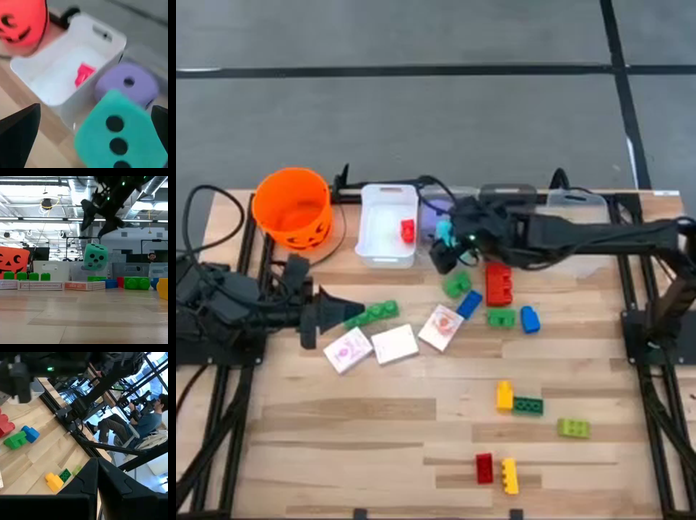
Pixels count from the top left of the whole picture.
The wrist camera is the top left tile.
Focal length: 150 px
Q: What lateral and vertical jog brings the TCP onto the line toward the teal dotted die located at (120, 128)?
A: The gripper is lined up with the teal dotted die located at (120, 128) once it moves 26mm right and 35mm down.
Q: Determine whether the purple die located at (127, 86) is within 300mm of the end-effector fingertips. True or false?
A: True.
Q: Along the approach axis only, how far from the fingertips to the teal dotted die located at (120, 128)?
A: In the pointing direction, the distance still to close between the jaws and the teal dotted die located at (120, 128) is 26mm.
